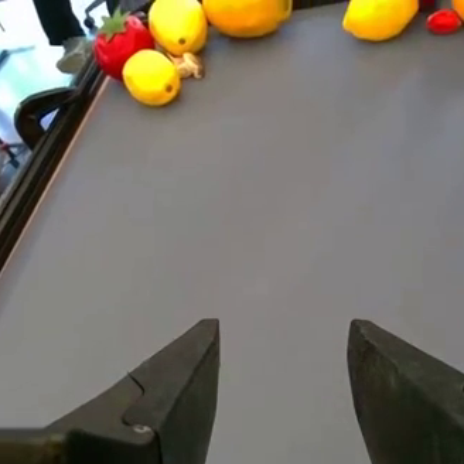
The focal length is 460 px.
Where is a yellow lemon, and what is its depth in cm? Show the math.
Pixel: (177, 21)
Endpoints: (150, 28), (207, 28)
Span in the image = 207 - 150 = 57 px
Real span ~ 6.2 cm
Distance = focal length * real span / span in the image = 460 * 6.2 / 57 = 50.0 cm
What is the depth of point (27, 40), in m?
2.83
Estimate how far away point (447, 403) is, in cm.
6.5
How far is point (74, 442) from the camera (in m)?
0.04
